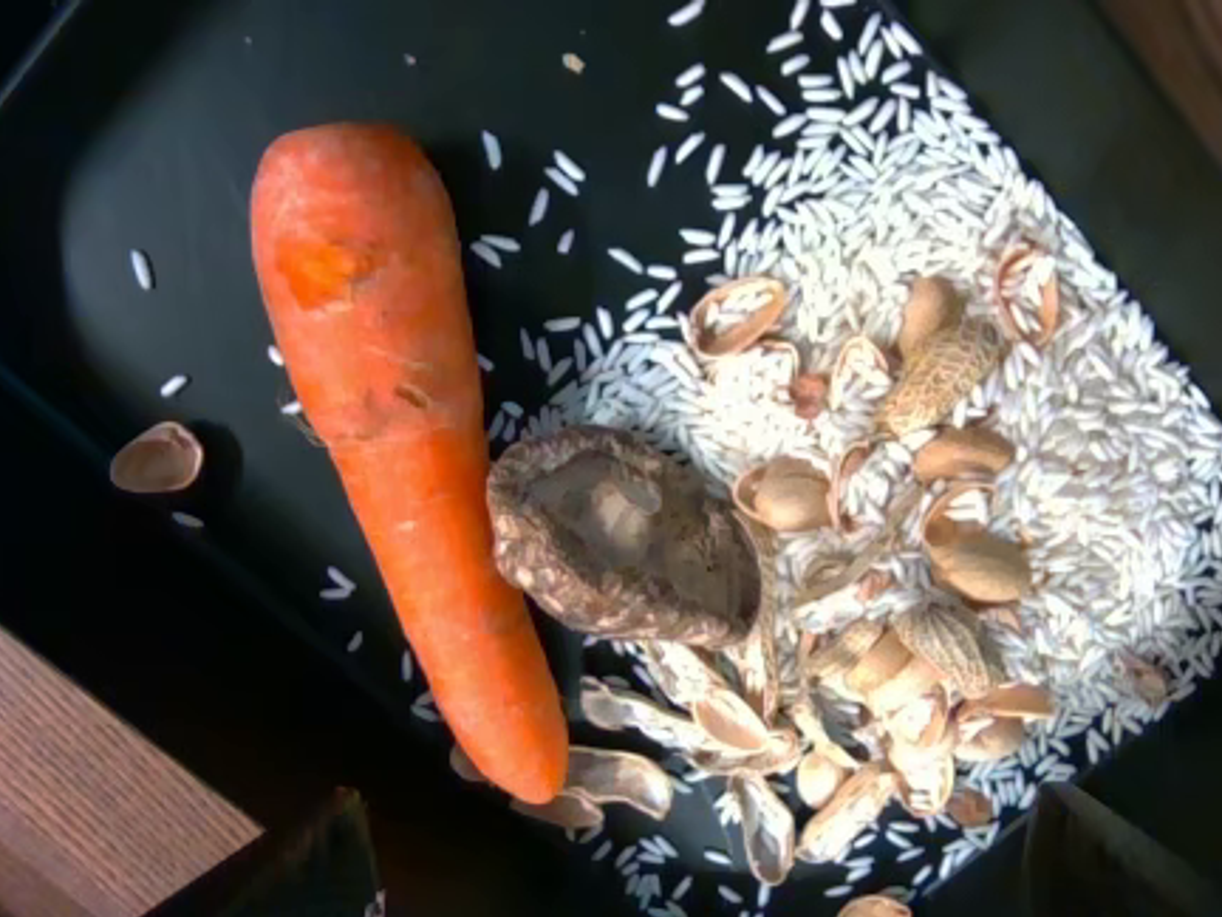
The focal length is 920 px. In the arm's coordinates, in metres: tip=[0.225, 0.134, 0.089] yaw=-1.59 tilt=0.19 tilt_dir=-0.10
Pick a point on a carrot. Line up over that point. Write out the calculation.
Carrot: at (355, 241)
Spot straight below the gripper: (696, 590)
Error right in the picture ≈ -0.053 m
Error up in the picture ≈ 0.060 m
Picture right, in the arm's axes = (cos(yaw), sin(yaw)) = (cos(-1.59), sin(-1.59)) = (-0.019, -1.000)
Picture up, in the arm's axes = (-sin(yaw), cos(yaw)) = (1.000, -0.019)
Move = error right × picture right + error up × picture up = -0.053 × (-0.019, -1.000) + 0.060 × (1.000, -0.019) = (0.061, 0.052) m
New position = tip + move = (0.225, 0.134) + (0.061, 0.052) = (0.286, 0.186) m
Distance to move = √(0.061² + 0.052²) = 0.080 m
Lined up to begin with (within 0.02 m)? 0.080 ≥ 0.02, so no
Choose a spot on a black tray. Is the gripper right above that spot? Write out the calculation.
Black tray: at (97, 171)
Spot straight below the gripper: (696, 590)
Error right in the picture ≈ -0.109 m
Error up in the picture ≈ 0.073 m
Picture right, in the arm's axes = (cos(yaw), sin(yaw)) = (cos(-1.59), sin(-1.59)) = (-0.019, -1.000)
Picture up, in the arm's axes = (-sin(yaw), cos(yaw)) = (1.000, -0.019)
Move = error right × picture right + error up × picture up = -0.109 × (-0.019, -1.000) + 0.073 × (1.000, -0.019) = (0.075, 0.108) m
New position = tip + move = (0.225, 0.134) + (0.075, 0.108) = (0.300, 0.242) m
Distance to move = √(0.075² + 0.108²) = 0.131 m
Lined up (within 0.02 m)? 0.131 ≥ 0.02, so no
